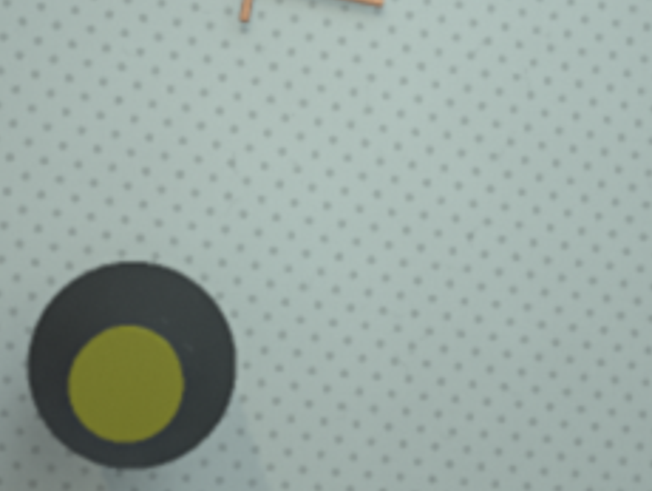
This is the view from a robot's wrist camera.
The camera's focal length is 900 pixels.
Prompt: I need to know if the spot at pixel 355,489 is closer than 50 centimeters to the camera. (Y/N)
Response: Y.

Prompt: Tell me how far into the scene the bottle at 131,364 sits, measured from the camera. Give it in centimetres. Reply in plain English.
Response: 23.5 centimeters from the camera.

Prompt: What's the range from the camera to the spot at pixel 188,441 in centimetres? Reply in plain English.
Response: Approximately 28.1 centimeters.

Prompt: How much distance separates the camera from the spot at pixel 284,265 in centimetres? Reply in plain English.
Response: It's 41.8 centimeters away.

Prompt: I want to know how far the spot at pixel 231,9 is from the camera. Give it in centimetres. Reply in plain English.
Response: 41.7 centimeters or so.

